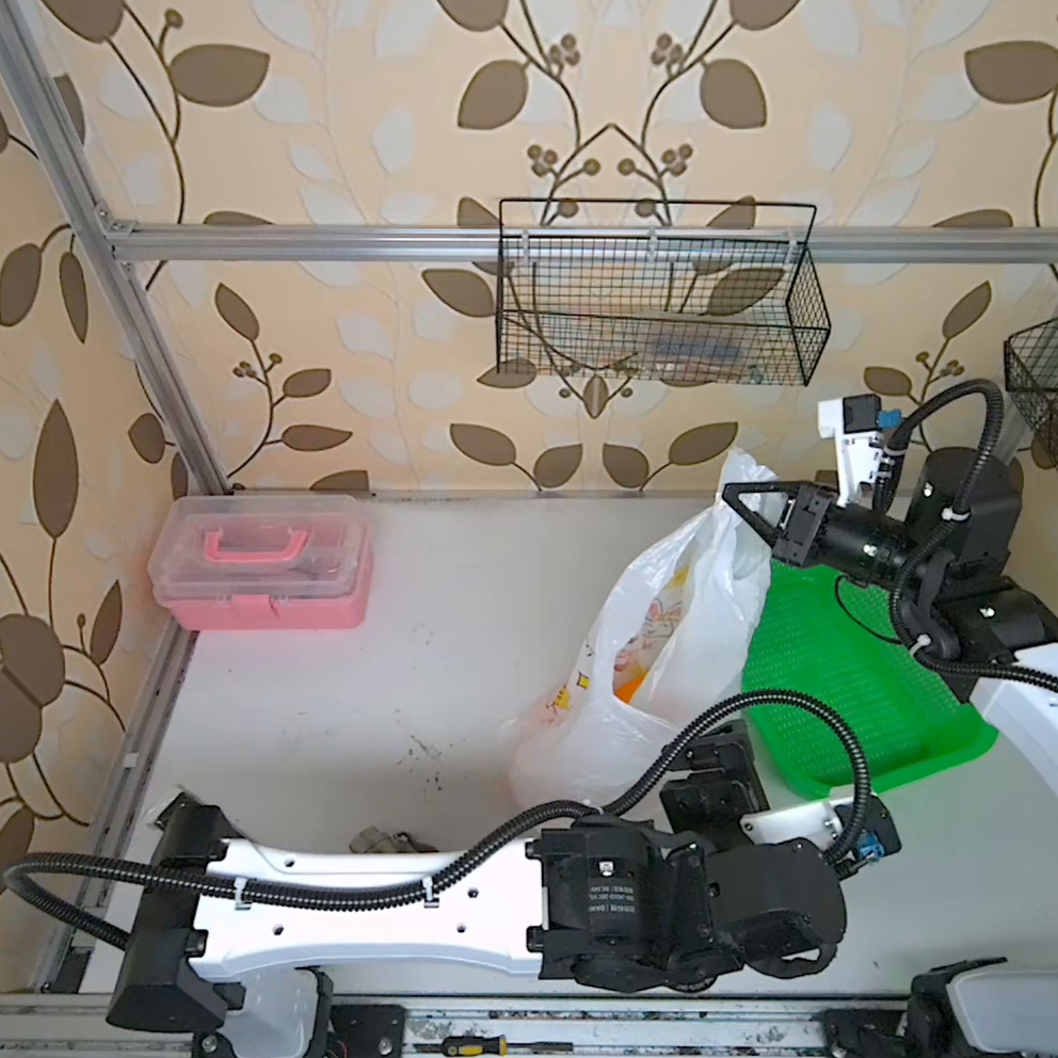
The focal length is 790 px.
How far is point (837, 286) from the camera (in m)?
1.001
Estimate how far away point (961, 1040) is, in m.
0.640
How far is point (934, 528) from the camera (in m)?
0.569
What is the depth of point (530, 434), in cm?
118.5
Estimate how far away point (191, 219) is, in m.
0.943
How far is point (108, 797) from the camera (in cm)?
97.5
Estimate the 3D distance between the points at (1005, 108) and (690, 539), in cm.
60.4
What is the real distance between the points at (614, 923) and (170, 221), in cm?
94.7
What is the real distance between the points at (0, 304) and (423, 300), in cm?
45.8
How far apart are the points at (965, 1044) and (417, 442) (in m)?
0.967
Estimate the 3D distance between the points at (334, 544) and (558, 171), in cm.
52.3
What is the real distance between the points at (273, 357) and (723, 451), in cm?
67.2
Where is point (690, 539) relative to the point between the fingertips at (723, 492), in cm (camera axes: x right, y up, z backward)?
-2.7, -4.2, -1.5
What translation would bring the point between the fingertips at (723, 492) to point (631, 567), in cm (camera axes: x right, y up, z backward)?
-8.1, -6.9, -2.1
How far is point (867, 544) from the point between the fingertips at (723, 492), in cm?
13.9
